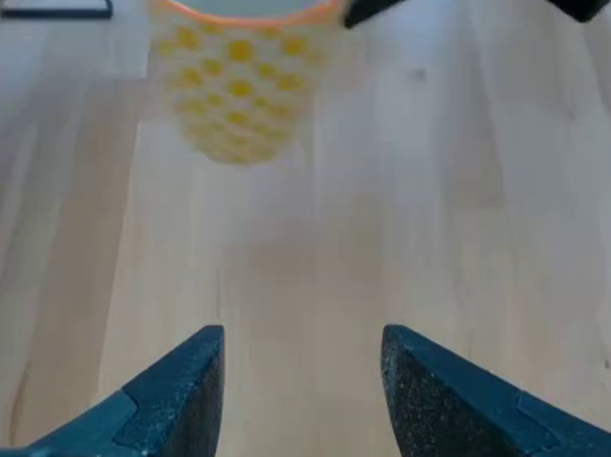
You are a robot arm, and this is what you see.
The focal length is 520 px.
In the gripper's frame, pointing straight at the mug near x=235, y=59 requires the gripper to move up.
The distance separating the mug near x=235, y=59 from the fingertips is 14.3 centimeters.
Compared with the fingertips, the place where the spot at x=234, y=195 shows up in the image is higher.
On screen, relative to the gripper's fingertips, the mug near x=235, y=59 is higher.
